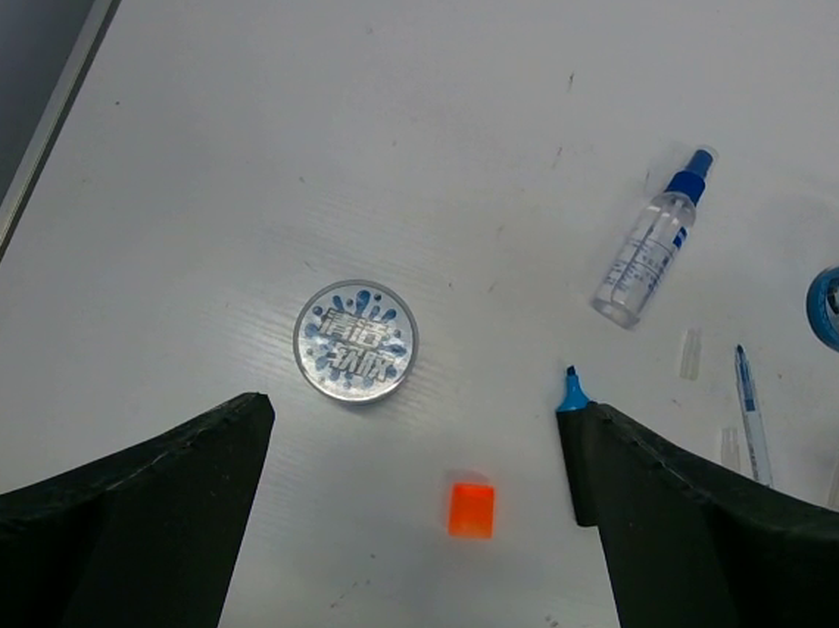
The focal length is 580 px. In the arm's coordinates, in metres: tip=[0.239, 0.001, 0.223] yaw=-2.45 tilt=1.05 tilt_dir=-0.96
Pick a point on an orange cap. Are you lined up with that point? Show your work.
Orange cap: pixel (473, 499)
Where the gripper would land if lowered vertically: (392, 426)
Error right in the picture ≈ 0.050 m
Error up in the picture ≈ -0.044 m
Picture right, in the arm's axes = (cos(yaw), sin(yaw)) = (cos(-2.45), sin(-2.45)) = (-0.770, -0.638)
Picture up, in the arm's axes = (-sin(yaw), cos(yaw)) = (0.638, -0.770)
Move = error right * picture right + error up * picture up = 0.050 * (-0.770, -0.638) + (-0.044) * (0.638, -0.770) = (-0.067, 0.002) m
New position = tip + move = (0.239, 0.001) + (-0.067, 0.002) = (0.172, 0.003) m
Distance to move = sqrt((-0.067)^2 + 0.002^2) = 0.067 m
Lined up (within 0.02 m)? 0.067 >= 0.02, so no
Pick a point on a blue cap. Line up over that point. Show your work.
Blue cap: pixel (689, 180)
Where the gripper would land if lowered vertically: (392, 426)
Error right in the picture ≈ 0.189 m
Error up in the picture ≈ 0.161 m
Picture right, in the arm's axes = (cos(yaw), sin(yaw)) = (cos(-2.45), sin(-2.45)) = (-0.770, -0.638)
Picture up, in the arm's axes = (-sin(yaw), cos(yaw)) = (0.638, -0.770)
Move = error right * picture right + error up * picture up = 0.189 * (-0.770, -0.638) + 0.161 * (0.638, -0.770) = (-0.043, -0.245) m
New position = tip + move = (0.239, 0.001) + (-0.043, -0.245) = (0.196, -0.244) m
Distance to move = sqrt((-0.043)^2 + (-0.245)^2) = 0.249 m
Lined up to begin with (within 0.02 m)? 0.249 >= 0.02, so no
